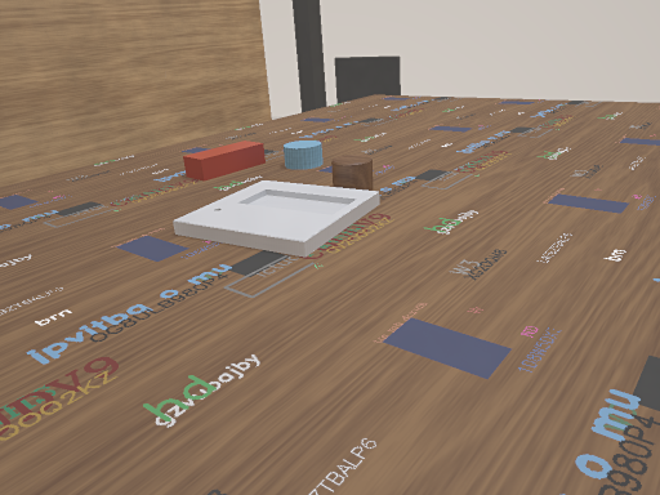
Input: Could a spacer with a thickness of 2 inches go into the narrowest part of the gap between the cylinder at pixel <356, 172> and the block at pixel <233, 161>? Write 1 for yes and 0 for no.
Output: 1
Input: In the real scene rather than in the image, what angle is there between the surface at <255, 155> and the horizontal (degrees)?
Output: 90°
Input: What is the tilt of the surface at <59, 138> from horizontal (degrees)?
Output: 90°
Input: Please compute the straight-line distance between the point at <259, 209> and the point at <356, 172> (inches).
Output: 3 inches
